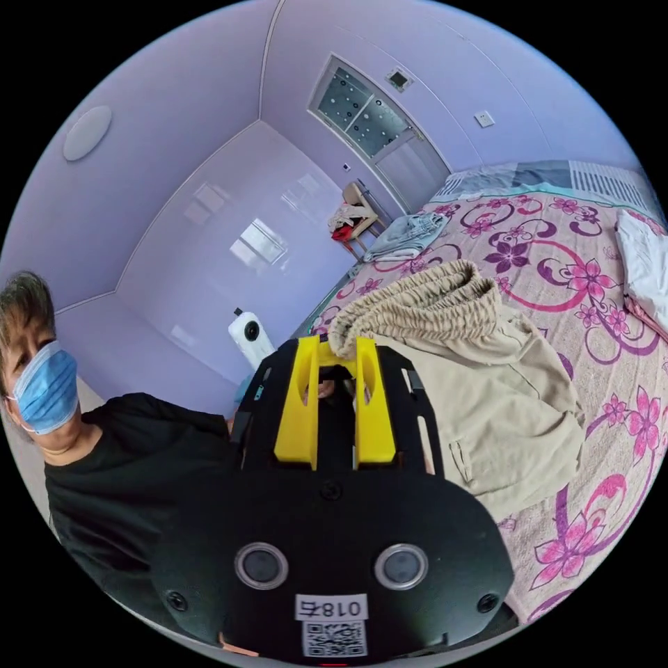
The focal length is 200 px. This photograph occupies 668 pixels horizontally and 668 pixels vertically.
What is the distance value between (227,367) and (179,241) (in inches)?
75.29

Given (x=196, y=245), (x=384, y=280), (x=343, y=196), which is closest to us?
(x=384, y=280)

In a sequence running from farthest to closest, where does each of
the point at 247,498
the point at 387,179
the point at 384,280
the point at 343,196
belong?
the point at 343,196
the point at 387,179
the point at 384,280
the point at 247,498

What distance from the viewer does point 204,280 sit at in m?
2.20

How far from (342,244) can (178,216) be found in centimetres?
234.3

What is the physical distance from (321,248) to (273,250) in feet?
2.18

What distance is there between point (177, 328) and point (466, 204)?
3.32 metres

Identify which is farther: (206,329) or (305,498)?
(206,329)

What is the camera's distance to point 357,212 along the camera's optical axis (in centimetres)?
211.5

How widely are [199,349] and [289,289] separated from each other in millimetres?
1590

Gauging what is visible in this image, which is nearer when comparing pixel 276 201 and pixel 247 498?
pixel 247 498

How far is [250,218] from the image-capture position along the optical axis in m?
2.15

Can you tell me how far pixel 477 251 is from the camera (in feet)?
1.69

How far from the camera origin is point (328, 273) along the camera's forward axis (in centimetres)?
271.0

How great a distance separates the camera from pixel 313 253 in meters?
2.56

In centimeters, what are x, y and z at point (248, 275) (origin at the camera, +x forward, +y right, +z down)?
(239.2, -119.2, -86.4)

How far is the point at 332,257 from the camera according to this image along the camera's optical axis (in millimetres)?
2654

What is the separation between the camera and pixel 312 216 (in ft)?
7.81

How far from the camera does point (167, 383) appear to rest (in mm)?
2311

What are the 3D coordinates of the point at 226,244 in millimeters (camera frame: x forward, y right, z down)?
(2158, -1450, -1255)

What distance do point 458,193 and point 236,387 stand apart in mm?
3382

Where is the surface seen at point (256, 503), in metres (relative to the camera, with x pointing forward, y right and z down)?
(0.040, -0.022, 0.045)
